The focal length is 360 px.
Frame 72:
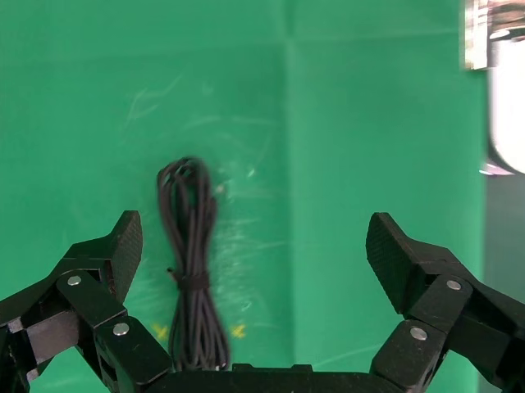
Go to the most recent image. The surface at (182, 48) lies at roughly 254 millimeters from the camera.
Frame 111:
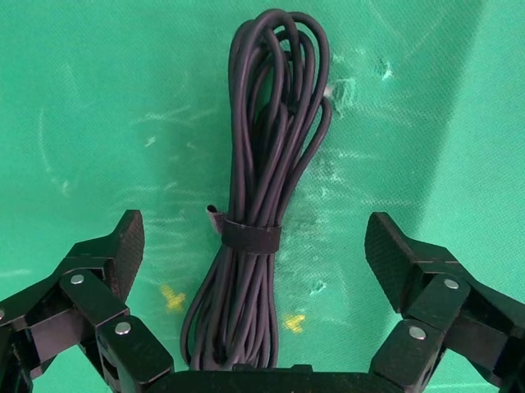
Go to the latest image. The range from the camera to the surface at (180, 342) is 171 millimeters.
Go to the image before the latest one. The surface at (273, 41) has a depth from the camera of 255 millimeters.
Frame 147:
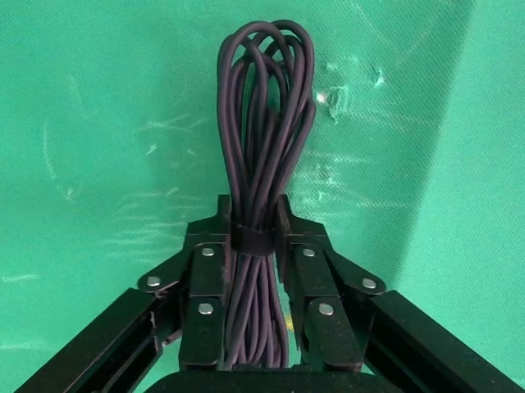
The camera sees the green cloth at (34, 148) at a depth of 161 millimeters.
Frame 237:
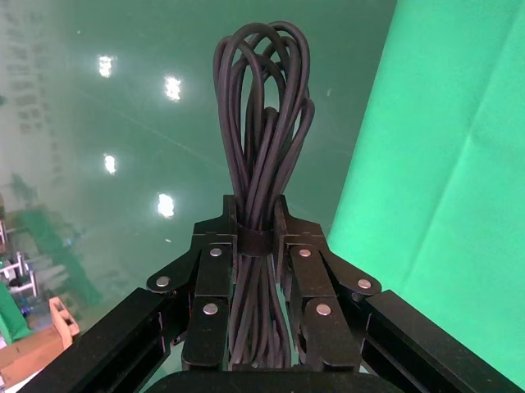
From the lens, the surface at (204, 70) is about 598 millimeters away.
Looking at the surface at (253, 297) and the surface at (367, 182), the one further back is the surface at (367, 182).
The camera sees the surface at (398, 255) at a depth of 470 millimeters.
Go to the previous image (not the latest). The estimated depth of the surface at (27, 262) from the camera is 171 millimeters.
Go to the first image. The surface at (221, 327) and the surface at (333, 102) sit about 184 millimeters from each other.
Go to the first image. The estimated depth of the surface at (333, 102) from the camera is 259 millimeters.
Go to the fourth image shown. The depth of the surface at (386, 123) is 436 millimeters.
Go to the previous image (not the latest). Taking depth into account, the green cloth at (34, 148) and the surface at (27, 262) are 59 millimeters apart.
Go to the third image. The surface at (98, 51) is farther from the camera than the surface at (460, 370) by 76 millimeters.
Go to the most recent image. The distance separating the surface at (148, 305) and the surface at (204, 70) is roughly 561 millimeters.
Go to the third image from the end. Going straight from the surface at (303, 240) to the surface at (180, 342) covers 78 millimeters.
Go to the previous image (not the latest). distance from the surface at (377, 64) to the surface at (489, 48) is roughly 50 millimeters
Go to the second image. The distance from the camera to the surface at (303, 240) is 172 millimeters.
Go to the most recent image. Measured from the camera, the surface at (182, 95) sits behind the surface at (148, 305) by 553 millimeters.
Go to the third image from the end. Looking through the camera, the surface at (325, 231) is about 172 millimeters away.
